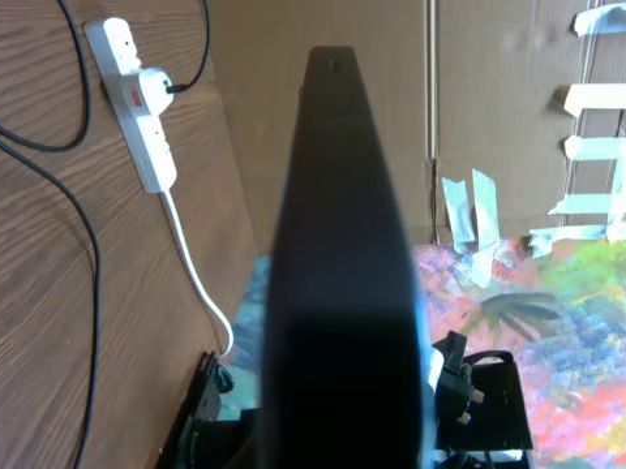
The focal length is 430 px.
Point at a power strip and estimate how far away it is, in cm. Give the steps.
Location: (134, 84)
Opposite edges: (115, 111), (166, 92)
Apparent size = √((166 − 115)² + (111 − 92)²) = 54 px
Actual size ≈ 6.2 cm
Depth = focal length × actual size / apparent size = 430 × 6.2 / 54 = 49.4 cm
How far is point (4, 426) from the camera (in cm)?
32.1
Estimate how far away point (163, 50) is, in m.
0.645
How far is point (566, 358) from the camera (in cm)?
123.0
